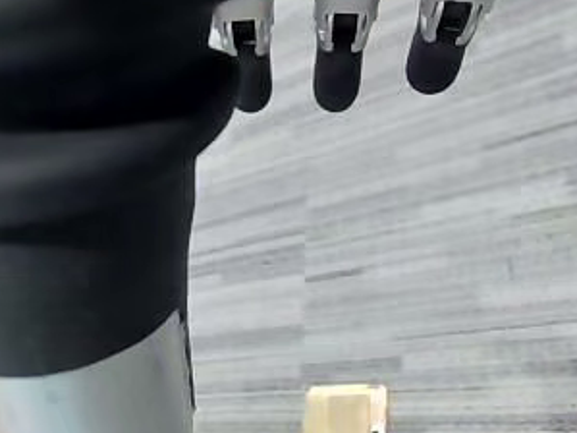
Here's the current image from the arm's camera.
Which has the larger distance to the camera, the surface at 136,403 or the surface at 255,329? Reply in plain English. The surface at 255,329, it's more distant.
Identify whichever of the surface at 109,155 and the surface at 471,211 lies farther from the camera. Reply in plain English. That would be the surface at 471,211.
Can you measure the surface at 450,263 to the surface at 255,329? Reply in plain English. Roughly 297 mm in a straight line.
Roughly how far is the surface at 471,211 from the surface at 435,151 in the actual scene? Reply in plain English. It's about 109 mm.
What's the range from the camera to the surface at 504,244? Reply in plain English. About 707 mm.
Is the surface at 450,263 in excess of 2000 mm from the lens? No.
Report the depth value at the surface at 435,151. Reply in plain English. It's roughly 811 mm from the lens.
